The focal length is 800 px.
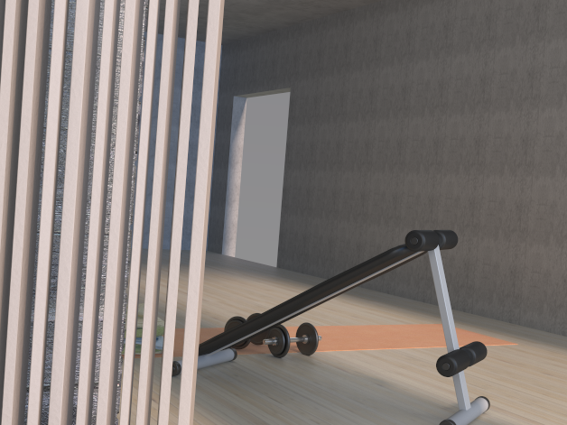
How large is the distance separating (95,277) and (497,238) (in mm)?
5587

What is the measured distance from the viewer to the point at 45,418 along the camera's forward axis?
1.51m

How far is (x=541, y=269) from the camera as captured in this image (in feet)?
19.3

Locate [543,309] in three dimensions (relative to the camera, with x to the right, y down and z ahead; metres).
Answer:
(1.88, 0.70, 5.84)

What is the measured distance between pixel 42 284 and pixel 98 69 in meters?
0.65

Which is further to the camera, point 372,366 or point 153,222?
point 372,366

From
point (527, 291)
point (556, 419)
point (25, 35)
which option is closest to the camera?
point (25, 35)

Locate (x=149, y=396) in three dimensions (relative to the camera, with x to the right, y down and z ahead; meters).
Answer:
(-0.18, 0.25, 1.09)

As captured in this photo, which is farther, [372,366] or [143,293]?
[143,293]

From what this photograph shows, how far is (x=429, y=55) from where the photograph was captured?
709cm

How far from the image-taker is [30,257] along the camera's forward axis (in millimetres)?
1004

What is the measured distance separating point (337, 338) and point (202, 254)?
3798 millimetres

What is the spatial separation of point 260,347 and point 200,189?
334cm

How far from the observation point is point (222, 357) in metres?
3.83

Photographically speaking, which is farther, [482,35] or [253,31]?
[253,31]

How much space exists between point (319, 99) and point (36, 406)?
7777 mm

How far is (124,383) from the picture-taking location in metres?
1.04

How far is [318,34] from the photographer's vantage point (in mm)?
8681

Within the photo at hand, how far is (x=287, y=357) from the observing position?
4.14m

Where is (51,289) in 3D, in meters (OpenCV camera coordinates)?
(-0.44, 0.14, 1.50)

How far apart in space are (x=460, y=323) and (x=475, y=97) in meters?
1.90

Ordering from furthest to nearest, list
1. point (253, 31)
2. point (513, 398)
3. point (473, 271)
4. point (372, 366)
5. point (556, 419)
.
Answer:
1. point (253, 31)
2. point (473, 271)
3. point (372, 366)
4. point (513, 398)
5. point (556, 419)

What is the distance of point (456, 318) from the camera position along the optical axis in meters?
6.09
